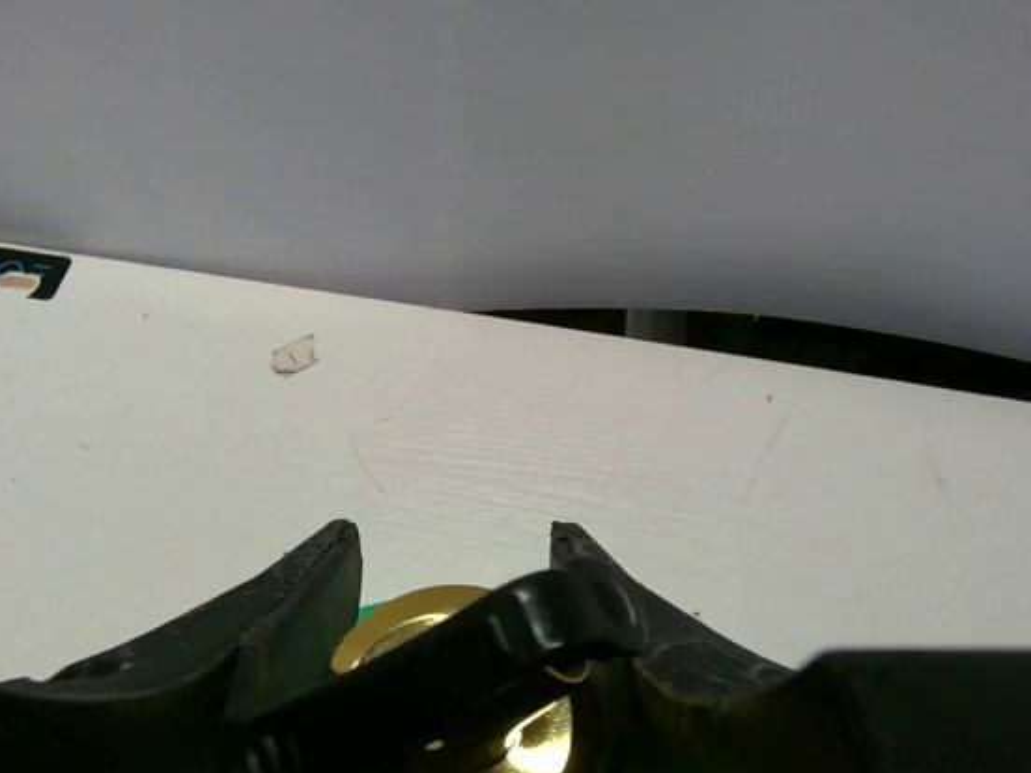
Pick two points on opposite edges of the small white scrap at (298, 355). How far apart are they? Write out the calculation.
Real span ≈ 2.8 cm
Opposite edges: (271, 369), (315, 347)
Span in pixels = √((315 − 271)² + (369 − 347)²) = 49 px
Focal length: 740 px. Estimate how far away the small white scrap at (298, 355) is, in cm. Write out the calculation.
Depth = focal length × real span ÷ span in pixels = 740 × 2.8 ÷ 49 = 42.3 cm
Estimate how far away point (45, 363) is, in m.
0.416
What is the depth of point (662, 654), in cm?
8.1
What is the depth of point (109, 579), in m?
0.360
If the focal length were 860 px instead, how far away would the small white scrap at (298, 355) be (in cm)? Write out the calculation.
Depth = focal length × real span ÷ span in pixels = 860 × 2.8 ÷ 49 = 49.1 cm
